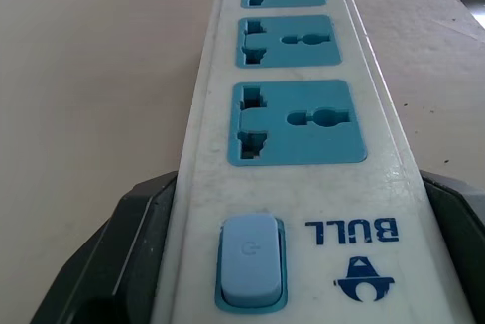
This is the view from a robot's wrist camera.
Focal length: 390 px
**real length of the pale blue switch at pixel (252, 257)? Reply in plain English.**
Lengthwise, the pale blue switch at pixel (252, 257) comes in at around 1.8 centimeters.

**how wide would u say the pale blue switch at pixel (252, 257) is
Reply in plain English.**
The pale blue switch at pixel (252, 257) has a width of 1.1 centimeters.

**how far away is the pale blue switch at pixel (252, 257) from the camera in this shot
Reply in plain English.**
The estimated depth of the pale blue switch at pixel (252, 257) from the camera is 7.2 centimeters.

